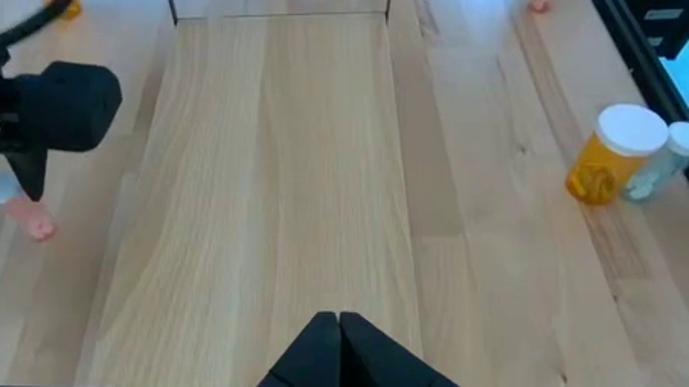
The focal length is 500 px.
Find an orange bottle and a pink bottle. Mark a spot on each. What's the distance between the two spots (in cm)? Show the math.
Orange bottle: pixel (630, 136), depth ≈ 33.9 cm
Pink bottle: pixel (3, 191), depth ≈ 35.3 cm
Difference in the image plane ≈ 44.4 cm
Depth difference = 35.3 − 33.9 = 1.4 cm
Total distance = √(difference in the image plane² + depth difference²) = √(44.4² + 1.4²) = 44.4 cm
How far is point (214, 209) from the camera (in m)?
0.35
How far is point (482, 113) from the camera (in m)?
0.45
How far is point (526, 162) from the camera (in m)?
0.42
